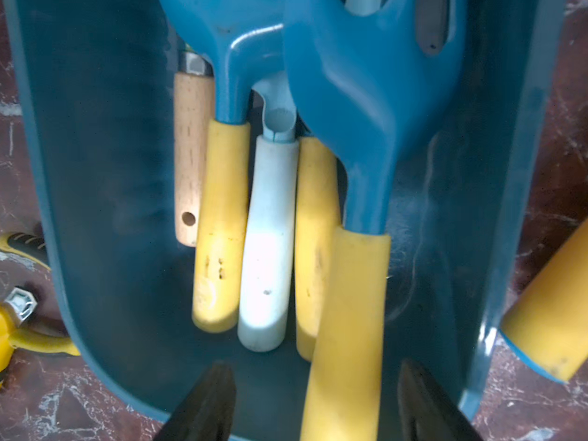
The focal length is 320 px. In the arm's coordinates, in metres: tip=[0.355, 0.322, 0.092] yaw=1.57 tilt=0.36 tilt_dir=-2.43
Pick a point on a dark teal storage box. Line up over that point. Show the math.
Dark teal storage box: at (88, 28)
Where the gripper would land: (316, 377)
Gap right in the picture ≈ -0.100 m
Gap up in the picture ≈ 0.105 m
Picture right, in the arm's axes = (cos(yaw), sin(yaw)) = (cos(1.57), sin(1.57)) = (0.001, 1.000)
Picture up, in the arm's axes = (-sin(yaw), cos(yaw)) = (-1.000, 0.001)
Move = gap right · picture right + gap up · picture up = -0.100 · (0.001, 1.000) + 0.105 · (-1.000, 0.001) = (-0.105, -0.100) m
New position = tip + move = (0.355, 0.322) + (-0.105, -0.100) = (0.250, 0.222) m
Length of the move = √((-0.105)² + (-0.100)²) = 0.145 m
Lined up to begin with (within 0.02 m)? 0.145 ≥ 0.02, so no
